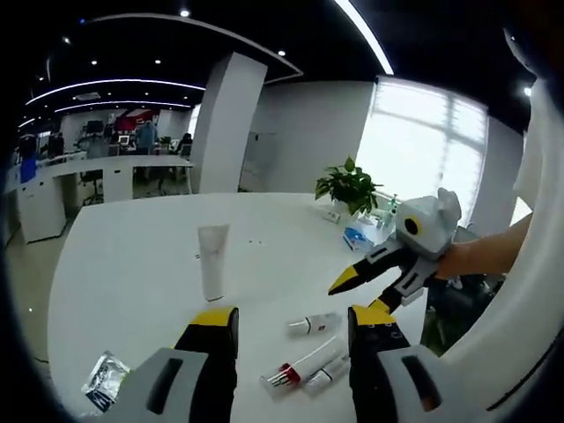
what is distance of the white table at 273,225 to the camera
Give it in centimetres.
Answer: Somewhere near 81.2 centimetres.
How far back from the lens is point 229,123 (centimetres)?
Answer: Close to 232.0 centimetres.
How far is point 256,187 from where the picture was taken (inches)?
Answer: Depth: 141.4 inches.
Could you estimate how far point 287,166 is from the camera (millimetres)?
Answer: The depth is 3084 millimetres.
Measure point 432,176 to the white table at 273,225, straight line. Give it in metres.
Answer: Approximately 2.115 metres.
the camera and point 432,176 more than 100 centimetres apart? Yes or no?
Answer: Yes
